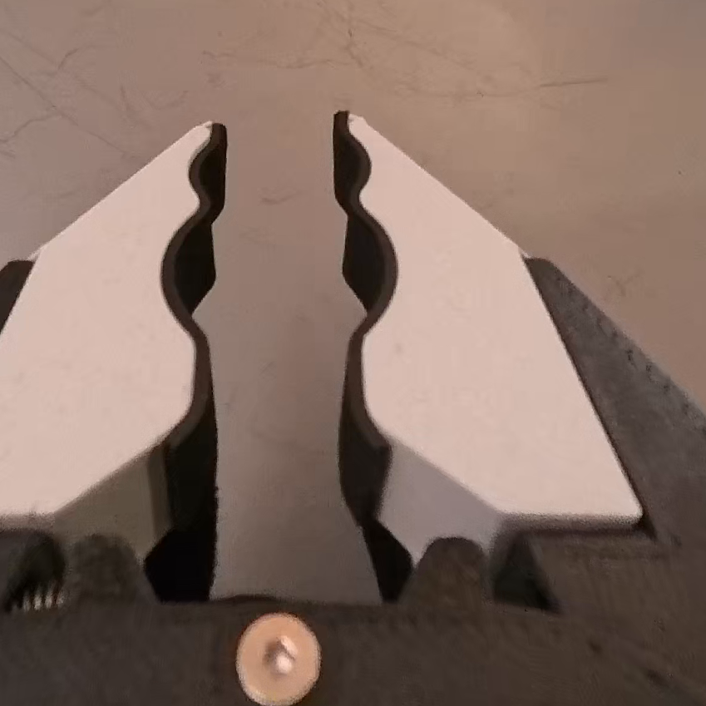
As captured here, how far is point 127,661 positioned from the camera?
2.14 inches

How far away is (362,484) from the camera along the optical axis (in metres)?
0.080

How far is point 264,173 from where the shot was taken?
20.8cm

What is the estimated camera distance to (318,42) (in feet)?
0.765

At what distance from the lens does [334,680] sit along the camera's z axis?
55 millimetres

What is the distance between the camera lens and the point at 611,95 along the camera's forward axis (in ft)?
0.811

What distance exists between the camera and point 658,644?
64 millimetres

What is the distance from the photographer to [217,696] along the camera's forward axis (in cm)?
5.4
